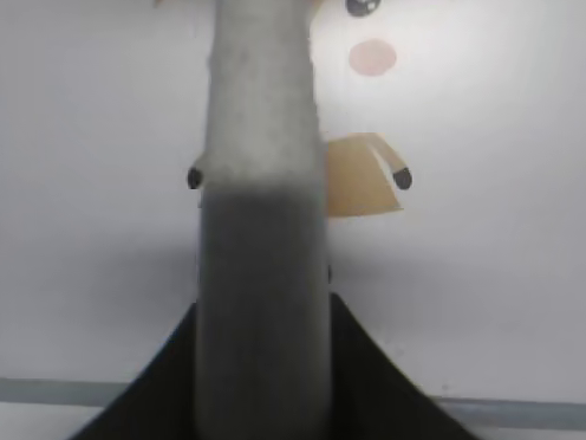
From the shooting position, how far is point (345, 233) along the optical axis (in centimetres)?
17.0

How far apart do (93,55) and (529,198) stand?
5.32 inches

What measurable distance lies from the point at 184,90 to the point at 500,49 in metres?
0.091

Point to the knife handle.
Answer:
(259,140)

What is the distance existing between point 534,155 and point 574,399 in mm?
68

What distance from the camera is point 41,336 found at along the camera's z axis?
7.28 inches

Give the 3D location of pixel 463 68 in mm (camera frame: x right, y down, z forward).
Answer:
(48, -42, 165)

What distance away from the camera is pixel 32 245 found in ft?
0.603

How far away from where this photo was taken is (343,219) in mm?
170

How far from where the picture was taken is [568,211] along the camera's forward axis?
0.162m

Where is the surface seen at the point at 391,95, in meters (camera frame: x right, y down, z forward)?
(0.028, -0.036, 0.167)

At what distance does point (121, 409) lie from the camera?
0.262ft

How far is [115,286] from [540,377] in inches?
5.04

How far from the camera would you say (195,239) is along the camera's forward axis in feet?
0.578

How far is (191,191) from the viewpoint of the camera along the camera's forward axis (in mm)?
176
